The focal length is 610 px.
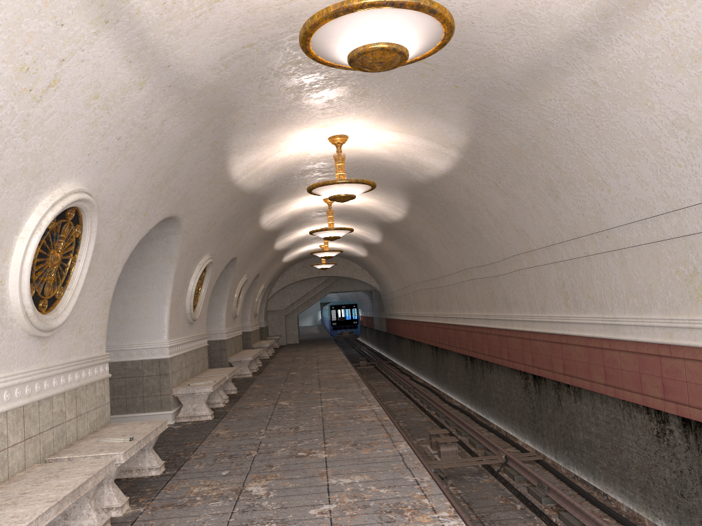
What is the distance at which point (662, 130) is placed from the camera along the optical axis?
4.91m

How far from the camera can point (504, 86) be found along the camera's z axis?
6.03 metres

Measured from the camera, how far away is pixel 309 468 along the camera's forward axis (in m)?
5.92

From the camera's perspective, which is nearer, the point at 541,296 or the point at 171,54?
the point at 171,54

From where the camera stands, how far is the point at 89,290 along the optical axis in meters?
5.80

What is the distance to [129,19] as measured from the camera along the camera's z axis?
12.8 ft

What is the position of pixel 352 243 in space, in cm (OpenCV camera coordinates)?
(4, -70, 2182)

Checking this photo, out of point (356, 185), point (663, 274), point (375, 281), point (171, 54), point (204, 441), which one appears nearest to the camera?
point (171, 54)

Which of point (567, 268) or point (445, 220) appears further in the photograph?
point (445, 220)

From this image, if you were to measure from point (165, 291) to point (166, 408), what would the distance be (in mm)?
1738

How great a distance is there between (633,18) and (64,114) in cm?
396

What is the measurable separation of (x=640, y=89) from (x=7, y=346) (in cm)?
513

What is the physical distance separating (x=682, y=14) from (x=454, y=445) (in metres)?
7.91

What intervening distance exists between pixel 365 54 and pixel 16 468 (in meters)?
3.77

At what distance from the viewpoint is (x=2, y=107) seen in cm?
348

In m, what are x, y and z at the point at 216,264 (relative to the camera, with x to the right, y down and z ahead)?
(-2.65, 0.02, 12.02)

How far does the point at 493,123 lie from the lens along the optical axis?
22.7 feet

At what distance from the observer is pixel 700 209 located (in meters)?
5.01

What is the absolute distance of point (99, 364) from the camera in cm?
610

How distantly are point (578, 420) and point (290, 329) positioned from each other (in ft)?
74.2

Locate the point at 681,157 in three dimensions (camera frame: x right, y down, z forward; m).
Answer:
(2.67, -0.85, 4.91)

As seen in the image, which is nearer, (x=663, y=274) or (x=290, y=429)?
(x=663, y=274)

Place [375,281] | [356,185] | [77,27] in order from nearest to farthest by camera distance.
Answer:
[77,27] < [356,185] < [375,281]
